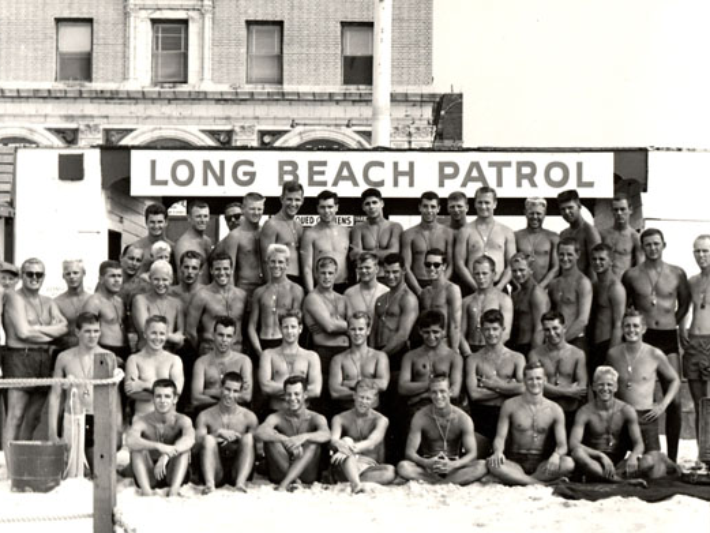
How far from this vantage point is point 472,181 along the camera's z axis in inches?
511

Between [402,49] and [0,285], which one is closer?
[0,285]

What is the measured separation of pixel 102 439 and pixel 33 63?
27.7 metres

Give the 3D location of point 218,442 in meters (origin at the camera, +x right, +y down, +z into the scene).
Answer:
(-1.00, 1.30, 8.96)

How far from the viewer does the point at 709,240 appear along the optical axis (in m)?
9.98

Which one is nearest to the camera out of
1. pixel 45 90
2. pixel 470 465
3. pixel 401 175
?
pixel 470 465

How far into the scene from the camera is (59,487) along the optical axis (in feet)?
29.4

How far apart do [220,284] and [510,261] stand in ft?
7.98

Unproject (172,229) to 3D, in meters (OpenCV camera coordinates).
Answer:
(-3.88, -0.78, 25.91)

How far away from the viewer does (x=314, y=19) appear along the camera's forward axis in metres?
32.3

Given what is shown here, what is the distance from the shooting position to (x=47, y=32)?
32510 mm

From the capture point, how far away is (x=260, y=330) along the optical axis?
1005 centimetres

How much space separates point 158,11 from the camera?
3233cm

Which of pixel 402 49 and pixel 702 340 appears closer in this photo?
pixel 702 340

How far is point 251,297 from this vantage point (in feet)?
33.9

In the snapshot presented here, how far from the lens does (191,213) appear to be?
10.8 metres

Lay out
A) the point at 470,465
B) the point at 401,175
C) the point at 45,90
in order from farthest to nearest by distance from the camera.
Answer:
1. the point at 45,90
2. the point at 401,175
3. the point at 470,465

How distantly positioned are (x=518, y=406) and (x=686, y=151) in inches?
215

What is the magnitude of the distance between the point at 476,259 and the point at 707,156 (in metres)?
4.79

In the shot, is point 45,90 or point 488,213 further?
point 45,90

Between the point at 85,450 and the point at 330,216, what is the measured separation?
277cm

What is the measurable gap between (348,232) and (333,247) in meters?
0.41

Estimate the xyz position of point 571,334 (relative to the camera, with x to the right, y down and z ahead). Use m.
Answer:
(1.80, 0.57, 9.98)
